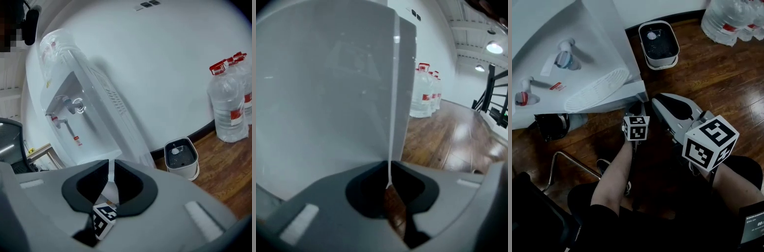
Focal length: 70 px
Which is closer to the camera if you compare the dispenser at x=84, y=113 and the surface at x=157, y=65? dispenser at x=84, y=113
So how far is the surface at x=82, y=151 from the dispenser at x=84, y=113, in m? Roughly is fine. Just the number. 0.17
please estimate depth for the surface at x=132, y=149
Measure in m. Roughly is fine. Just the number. 0.21
